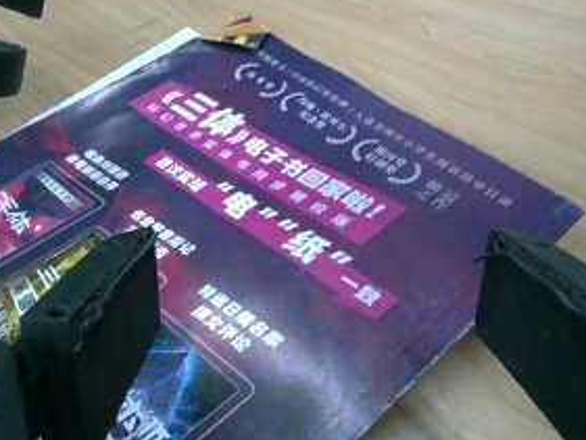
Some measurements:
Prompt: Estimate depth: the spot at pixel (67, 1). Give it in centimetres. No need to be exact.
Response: Approximately 36 cm

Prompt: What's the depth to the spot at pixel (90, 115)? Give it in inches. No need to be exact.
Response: Approximately 8 in

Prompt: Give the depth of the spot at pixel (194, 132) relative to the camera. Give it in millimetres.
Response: Approximately 193 mm

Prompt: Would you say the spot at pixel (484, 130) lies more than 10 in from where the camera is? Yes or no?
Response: No

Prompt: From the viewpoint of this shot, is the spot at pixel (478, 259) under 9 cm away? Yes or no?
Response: No

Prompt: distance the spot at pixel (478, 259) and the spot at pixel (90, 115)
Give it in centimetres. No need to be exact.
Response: Approximately 17 cm

